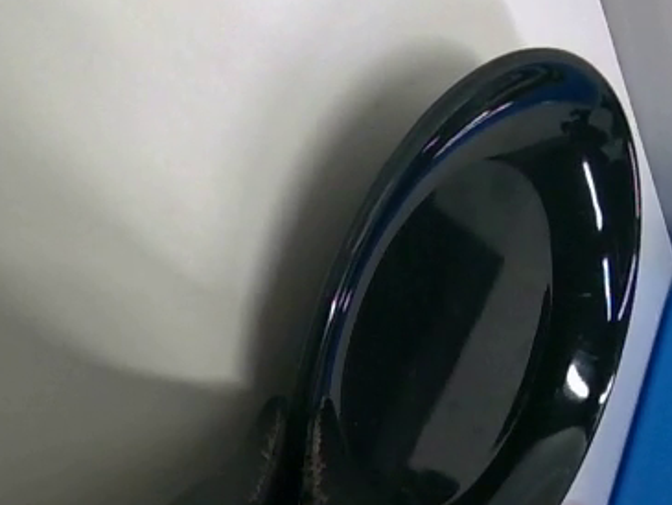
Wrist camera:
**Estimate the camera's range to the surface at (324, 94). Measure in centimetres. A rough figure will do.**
Approximately 15 cm

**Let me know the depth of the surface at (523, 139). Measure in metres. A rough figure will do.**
Approximately 0.19 m

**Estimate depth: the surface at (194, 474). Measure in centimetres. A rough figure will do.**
Approximately 13 cm

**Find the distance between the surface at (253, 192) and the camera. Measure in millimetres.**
Approximately 133 mm

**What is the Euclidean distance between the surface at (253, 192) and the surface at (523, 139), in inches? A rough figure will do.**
Approximately 3 in

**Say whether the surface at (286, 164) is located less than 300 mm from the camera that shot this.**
Yep

